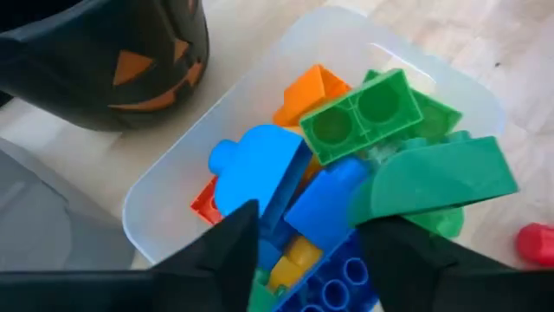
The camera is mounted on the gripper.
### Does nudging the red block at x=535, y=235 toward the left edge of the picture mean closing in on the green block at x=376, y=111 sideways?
yes

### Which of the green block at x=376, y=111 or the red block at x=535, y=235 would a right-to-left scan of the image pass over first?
the red block

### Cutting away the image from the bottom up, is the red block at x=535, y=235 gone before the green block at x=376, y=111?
yes

